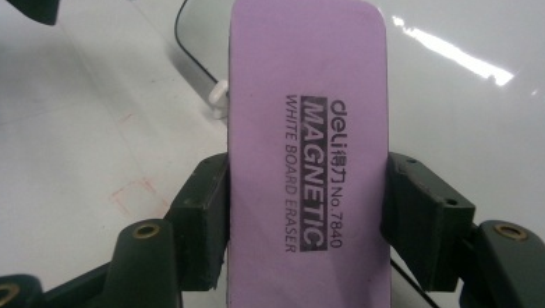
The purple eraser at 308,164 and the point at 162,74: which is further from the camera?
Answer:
The point at 162,74.
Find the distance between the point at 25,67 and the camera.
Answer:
30.4 cm.
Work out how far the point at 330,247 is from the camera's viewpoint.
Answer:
9.2 cm.
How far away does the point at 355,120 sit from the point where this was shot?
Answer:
9.3 cm.
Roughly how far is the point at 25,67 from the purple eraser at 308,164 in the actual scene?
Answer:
34.2 cm.
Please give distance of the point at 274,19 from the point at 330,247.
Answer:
7.2 cm.
